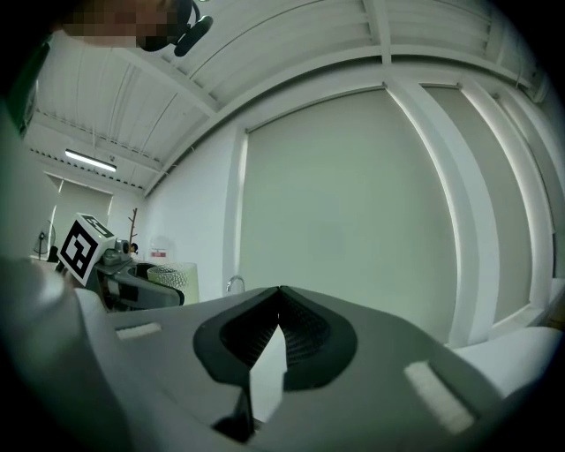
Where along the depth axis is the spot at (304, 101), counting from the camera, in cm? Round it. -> About 128 cm.
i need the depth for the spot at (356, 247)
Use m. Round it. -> That's 0.79 m.
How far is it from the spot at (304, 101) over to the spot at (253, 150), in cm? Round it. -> roughly 87 cm
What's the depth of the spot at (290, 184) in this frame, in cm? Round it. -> It's 113 cm away.
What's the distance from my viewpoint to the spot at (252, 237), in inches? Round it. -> Roughly 46 in.
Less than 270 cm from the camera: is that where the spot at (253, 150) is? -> Yep.
